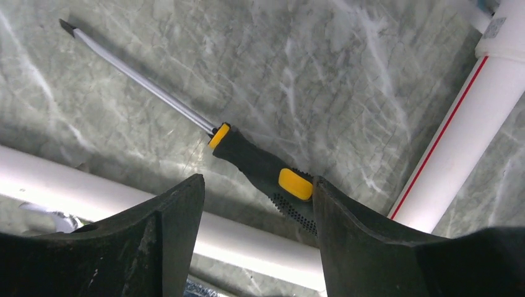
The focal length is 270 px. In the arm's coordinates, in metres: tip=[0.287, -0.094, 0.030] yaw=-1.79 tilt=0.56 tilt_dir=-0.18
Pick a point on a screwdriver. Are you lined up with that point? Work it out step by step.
Screwdriver: at (260, 163)
Spot straight below the gripper: (257, 176)
Offset right in the image ≈ 0.001 m
Offset up in the image ≈ 0.007 m
Image right, in the arm's axes = (cos(yaw), sin(yaw)) = (cos(-1.79), sin(-1.79)) = (-0.217, -0.976)
Image up, in the arm's axes = (-sin(yaw), cos(yaw)) = (0.976, -0.217)
Move = offset right * image right + offset up * image up = 0.001 * (-0.217, -0.976) + 0.007 * (0.976, -0.217) = (0.007, -0.002) m
New position = tip + move = (0.287, -0.094) + (0.007, -0.002) = (0.294, -0.096) m
Length of the move = sqrt(0.007^2 + (-0.002)^2) = 0.007 m
Lined up (within 0.02 m)? 0.007 < 0.02, so yes
